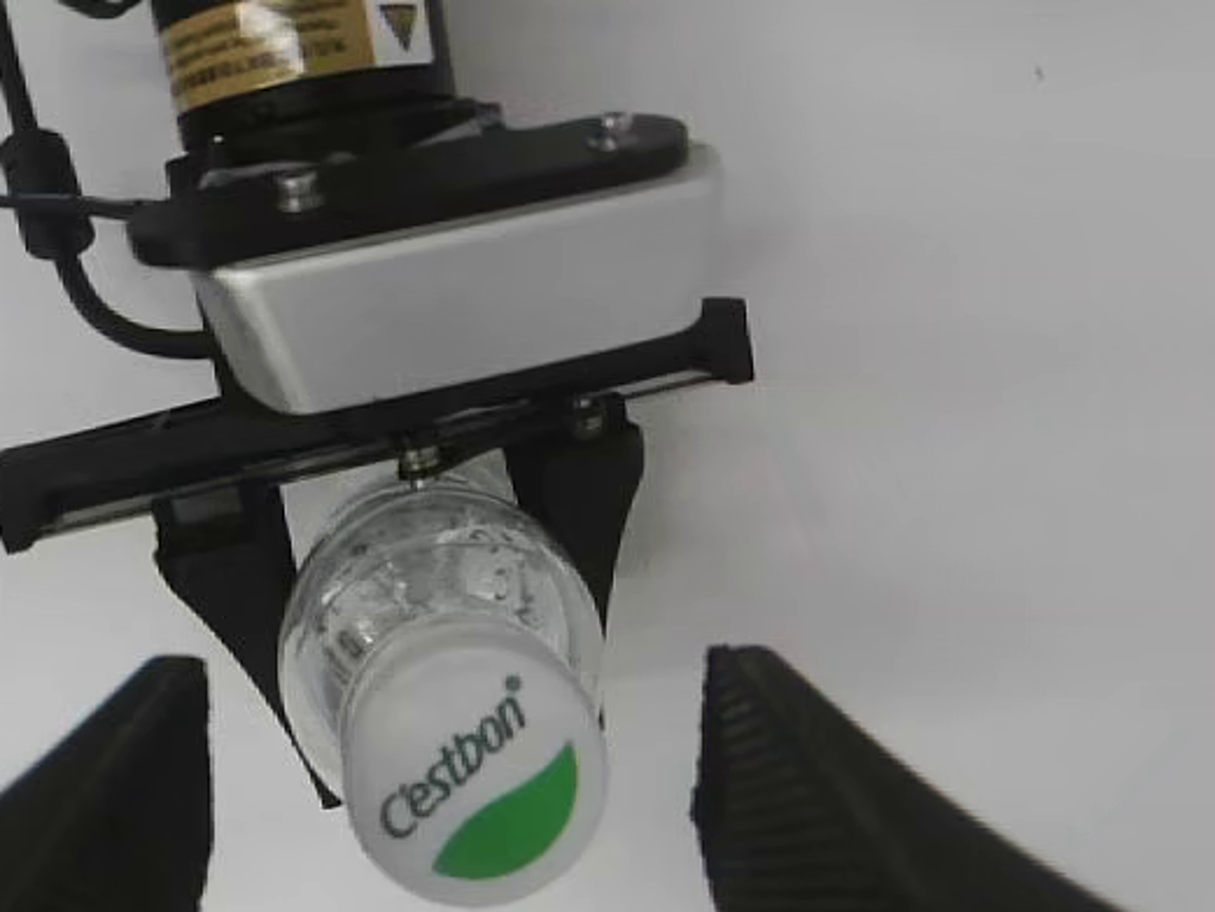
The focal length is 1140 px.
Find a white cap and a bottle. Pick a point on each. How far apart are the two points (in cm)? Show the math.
White cap: pixel (476, 763), depth: about 13.4 cm
Bottle: pixel (439, 628), depth: about 14.1 cm
Gap in the image plane: about 1.6 cm
Depth gap = 14.1 - 13.4 = 0.7 cm
Distance = sqrt(gap in the image plane^2 + depth gap^2) = sqrt(1.6^2 + 0.7^2) = 1.7 cm
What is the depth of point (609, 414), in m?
0.237
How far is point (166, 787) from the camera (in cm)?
10.2
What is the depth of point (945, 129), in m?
0.310
